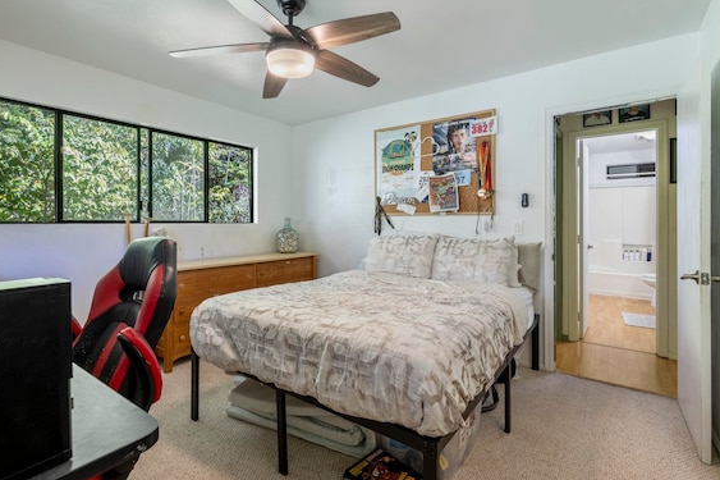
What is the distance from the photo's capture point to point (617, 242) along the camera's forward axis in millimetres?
6258

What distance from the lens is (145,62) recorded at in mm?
2785

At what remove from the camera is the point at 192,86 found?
10.9 feet

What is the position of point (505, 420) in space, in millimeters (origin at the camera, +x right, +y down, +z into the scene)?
(815, 1013, 2174)

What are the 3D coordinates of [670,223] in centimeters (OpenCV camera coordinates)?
(270, -15, 340)

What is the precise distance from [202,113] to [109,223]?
141cm

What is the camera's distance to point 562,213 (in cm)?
383

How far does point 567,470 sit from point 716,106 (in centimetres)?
208

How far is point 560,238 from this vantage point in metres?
3.87

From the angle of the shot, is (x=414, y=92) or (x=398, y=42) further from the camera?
(x=414, y=92)

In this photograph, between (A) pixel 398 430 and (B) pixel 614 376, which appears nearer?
(A) pixel 398 430

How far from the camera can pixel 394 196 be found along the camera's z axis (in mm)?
3892

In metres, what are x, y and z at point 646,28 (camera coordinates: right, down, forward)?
(1.86, -1.38, 2.50)

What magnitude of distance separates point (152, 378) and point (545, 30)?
291 centimetres

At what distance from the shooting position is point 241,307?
1.98 m

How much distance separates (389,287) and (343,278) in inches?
18.4

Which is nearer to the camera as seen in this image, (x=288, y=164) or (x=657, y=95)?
(x=657, y=95)

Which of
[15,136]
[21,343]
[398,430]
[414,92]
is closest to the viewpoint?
[21,343]

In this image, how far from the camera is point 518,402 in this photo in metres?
2.57

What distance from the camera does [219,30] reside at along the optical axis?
2347 mm

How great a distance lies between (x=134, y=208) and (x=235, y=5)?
2298 mm

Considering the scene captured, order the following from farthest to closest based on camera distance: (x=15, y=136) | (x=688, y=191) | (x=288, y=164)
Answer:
(x=288, y=164), (x=15, y=136), (x=688, y=191)

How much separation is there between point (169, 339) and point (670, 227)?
171 inches
